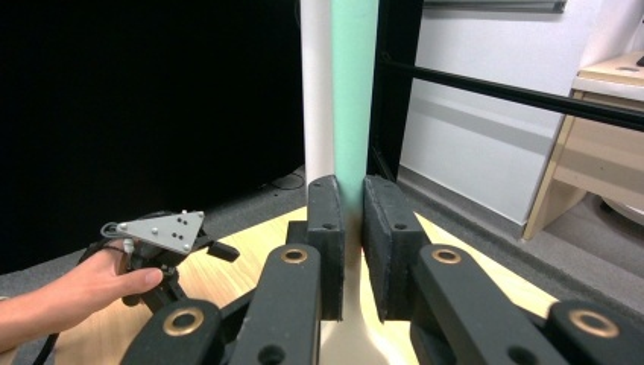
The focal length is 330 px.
the spot at pixel (x=448, y=251) depth (from camera) (meters) = 0.07
range to the wooden table near (x=251, y=234) (meters) = 0.60
the spot at pixel (x=533, y=110) camera range (meters) = 1.29
the mint-green handle near (x=353, y=98)/the black bar near (x=515, y=93) farther from lens = black bar
distance from camera to the pale wall near (x=486, y=163) (meters) = 1.52
